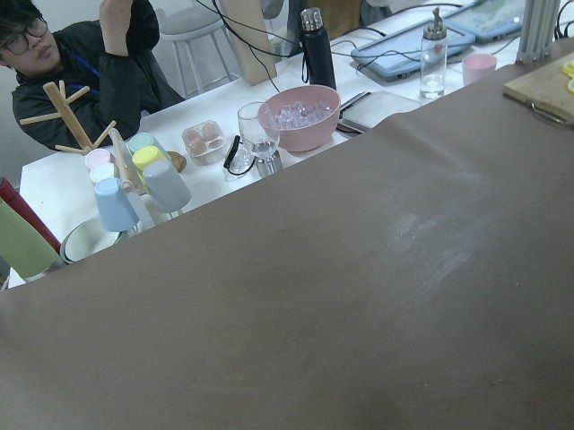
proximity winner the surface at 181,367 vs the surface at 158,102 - The surface at 181,367.
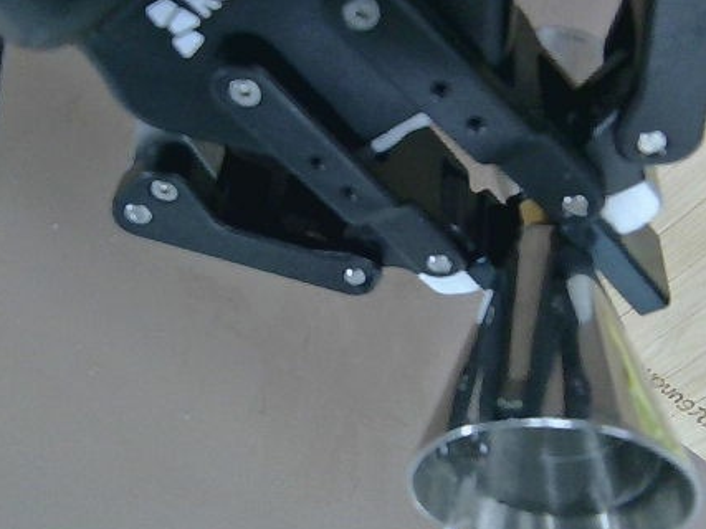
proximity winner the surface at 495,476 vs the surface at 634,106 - The surface at 634,106.
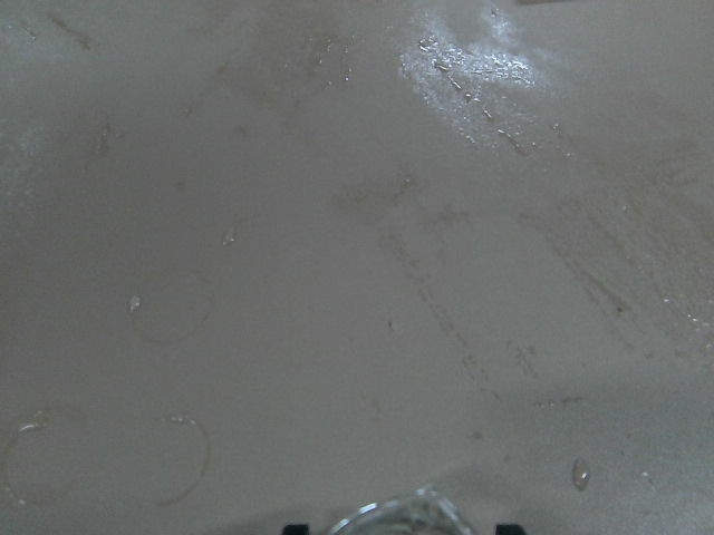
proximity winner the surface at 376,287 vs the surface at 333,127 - The surface at 376,287.
